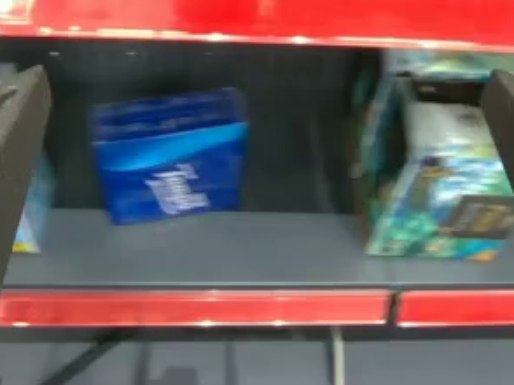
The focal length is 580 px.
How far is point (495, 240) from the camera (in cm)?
60.9
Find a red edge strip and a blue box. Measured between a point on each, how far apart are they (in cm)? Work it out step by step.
Red edge strip: at (429, 308), depth ≈ 63.6 cm
Blue box: at (170, 140), depth ≈ 55.6 cm
Offset across the image ≈ 33.4 cm
Depth offset = 63.6 - 55.6 = 8.0 cm
Total distance = sqrt(offset across the image^2 + depth offset^2) = sqrt(33.4^2 + 8.0^2) = 34.3 cm
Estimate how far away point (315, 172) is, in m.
0.71
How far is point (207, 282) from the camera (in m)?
0.61
